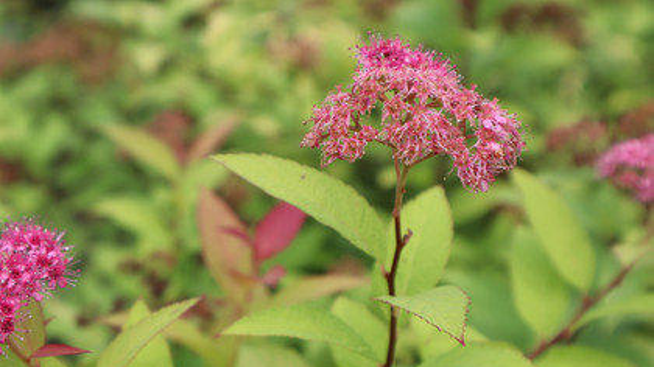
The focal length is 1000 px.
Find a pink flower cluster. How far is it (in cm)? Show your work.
Location: (416, 115)
Opposite edges: (329, 95), (523, 143)
Apparent size = √((523 − 329)² + (143 − 95)²) = 200 px
Actual size ≈ 5.4 cm
Depth = focal length × actual size / apparent size = 1000 × 5.4 / 200 = 27.0 cm
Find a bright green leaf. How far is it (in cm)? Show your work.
Location: (313, 196)
Opposite edges: (217, 154), (383, 235)
Apparent size = √((383 − 217)² + (235 − 154)²) = 185 px
Actual size ≈ 5.1 cm
Depth = focal length × actual size / apparent size = 1000 × 5.1 / 185 = 27.6 cm
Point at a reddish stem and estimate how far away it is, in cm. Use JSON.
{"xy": [393, 293], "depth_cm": 27.5}
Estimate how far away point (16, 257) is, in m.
0.268
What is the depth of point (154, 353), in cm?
30.5
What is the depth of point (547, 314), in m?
0.354
